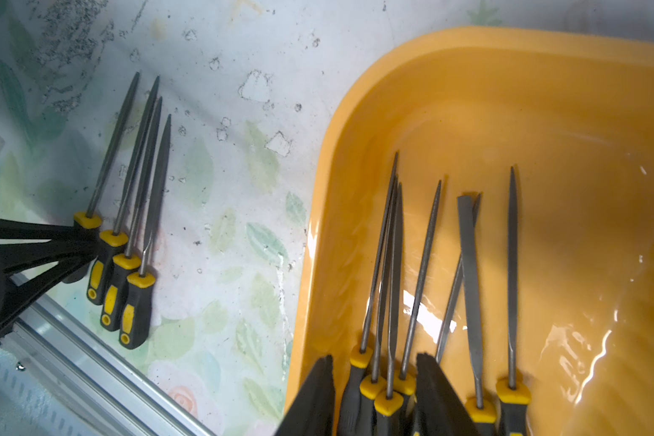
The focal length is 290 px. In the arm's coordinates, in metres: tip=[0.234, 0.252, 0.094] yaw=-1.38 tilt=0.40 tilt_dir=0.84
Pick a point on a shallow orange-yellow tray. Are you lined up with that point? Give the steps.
Shallow orange-yellow tray: at (572, 118)
Going straight down, the gripper lands at: (401, 277)
Offset right in the picture ≈ 0.080 m
Offset up in the picture ≈ 0.083 m
Picture right, in the arm's axes = (cos(yaw), sin(yaw)) = (cos(-1.38), sin(-1.38)) = (0.190, -0.982)
Picture up, in the arm's axes = (-sin(yaw), cos(yaw)) = (0.982, 0.190)
Move = offset right · picture right + offset up · picture up = 0.080 · (0.190, -0.982) + 0.083 · (0.982, 0.190) = (0.097, -0.063) m
Target = tip + move = (0.234, 0.252) + (0.097, -0.063) = (0.331, 0.189) m
Distance to move = √(0.097² + (-0.063)²) = 0.116 m
Lined up (within 0.02 m)? 0.116 ≥ 0.02, so no
